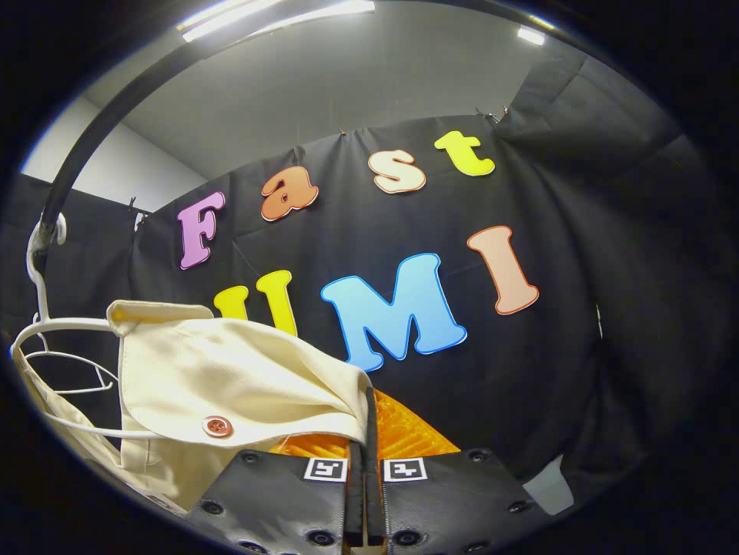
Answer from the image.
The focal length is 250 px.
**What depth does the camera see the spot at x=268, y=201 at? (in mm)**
790 mm.

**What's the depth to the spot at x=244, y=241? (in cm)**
75.2 cm.

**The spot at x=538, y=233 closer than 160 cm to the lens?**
Yes.

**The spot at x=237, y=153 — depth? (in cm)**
183.0 cm.

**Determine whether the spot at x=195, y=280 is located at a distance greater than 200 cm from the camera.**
No.

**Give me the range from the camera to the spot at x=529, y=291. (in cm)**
66.0 cm.

